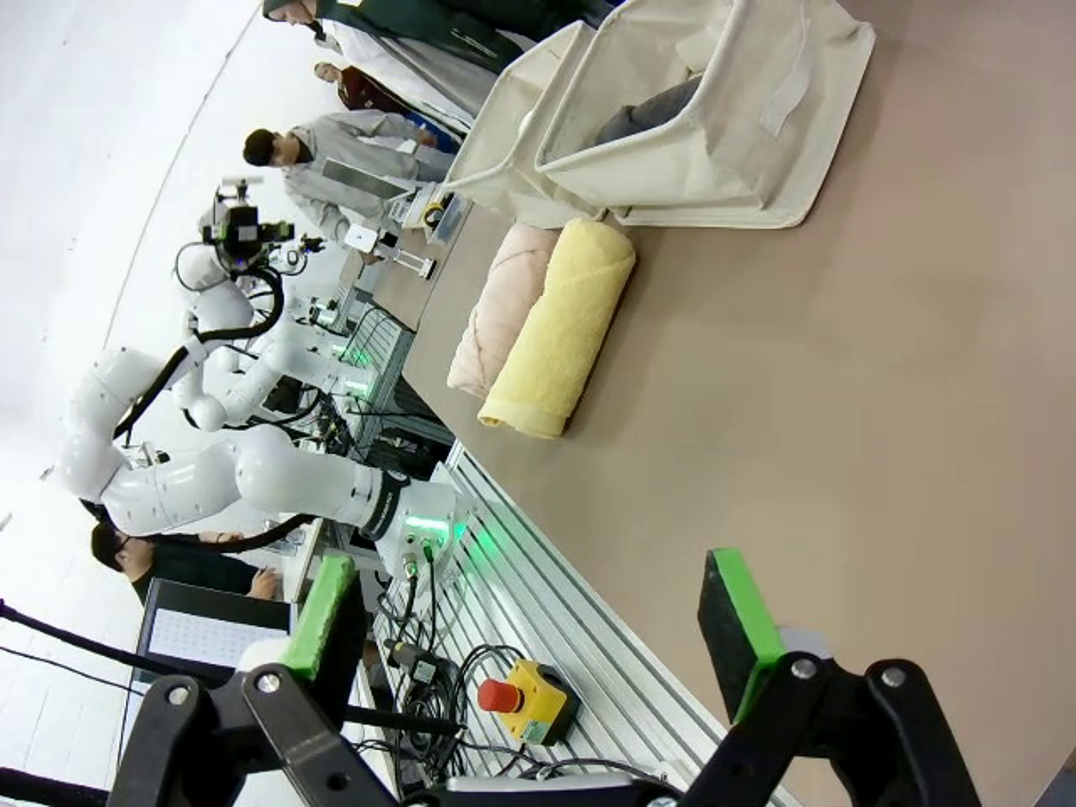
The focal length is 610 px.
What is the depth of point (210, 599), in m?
1.213
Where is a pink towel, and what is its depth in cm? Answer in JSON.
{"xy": [513, 284], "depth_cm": 69.7}
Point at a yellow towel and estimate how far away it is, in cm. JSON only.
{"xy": [535, 390], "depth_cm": 55.9}
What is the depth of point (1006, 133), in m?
0.271
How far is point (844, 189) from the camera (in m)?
0.384
